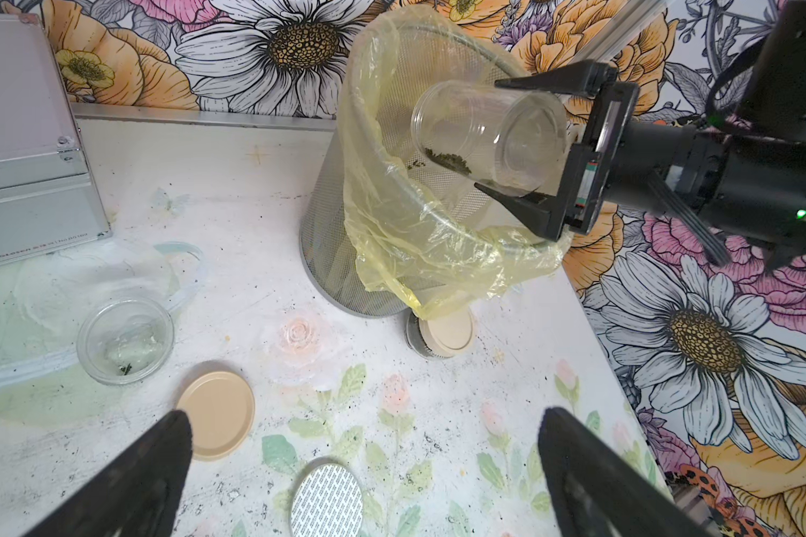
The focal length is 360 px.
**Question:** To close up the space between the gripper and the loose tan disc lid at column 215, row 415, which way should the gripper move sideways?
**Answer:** Left

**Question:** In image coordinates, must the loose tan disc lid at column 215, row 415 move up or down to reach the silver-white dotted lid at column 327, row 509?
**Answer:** Down

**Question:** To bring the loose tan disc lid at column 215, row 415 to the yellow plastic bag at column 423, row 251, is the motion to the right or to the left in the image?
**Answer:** Right

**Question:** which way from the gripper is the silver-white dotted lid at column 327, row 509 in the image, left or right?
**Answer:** Left

